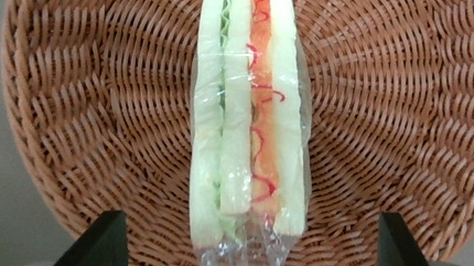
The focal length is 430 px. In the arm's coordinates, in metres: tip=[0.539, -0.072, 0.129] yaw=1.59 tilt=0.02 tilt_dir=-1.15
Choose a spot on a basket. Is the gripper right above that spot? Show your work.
Basket: at (428, 10)
Spot straight below the gripper: (257, 210)
Error right in the image: about 0.099 m
Error up in the image: about 0.076 m
Image right, in the arm's axes = (cos(yaw), sin(yaw)) = (cos(1.59), sin(1.59)) = (-0.019, 1.000)
Image up, in the arm's axes = (-sin(yaw), cos(yaw)) = (-1.000, -0.019)
Move = error right * image right + error up * image up = 0.099 * (-0.019, 1.000) + 0.076 * (-1.000, -0.019) = (-0.078, 0.098) m
Target = tip + move = (0.539, -0.072) + (-0.078, 0.098) = (0.461, 0.026) m
Length of the move = sqrt((-0.078)^2 + 0.098^2) = 0.125 m
Lined up (within 0.02 m)? 0.125 >= 0.02, so no
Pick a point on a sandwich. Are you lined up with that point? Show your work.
Sandwich: at (248, 130)
Spot straight below the gripper: (257, 210)
Error right in the image: about -0.004 m
Error up in the image: about 0.027 m
Image right, in the arm's axes = (cos(yaw), sin(yaw)) = (cos(1.59), sin(1.59)) = (-0.019, 1.000)
Image up, in the arm's axes = (-sin(yaw), cos(yaw)) = (-1.000, -0.019)
Move = error right * image right + error up * image up = -0.004 * (-0.019, 1.000) + 0.027 * (-1.000, -0.019) = (-0.027, -0.005) m
Target = tip + move = (0.539, -0.072) + (-0.027, -0.005) = (0.512, -0.077) m
Length of the move = sqrt((-0.027)^2 + (-0.005)^2) = 0.027 m
Lined up (within 0.02 m)? 0.027 >= 0.02, so no
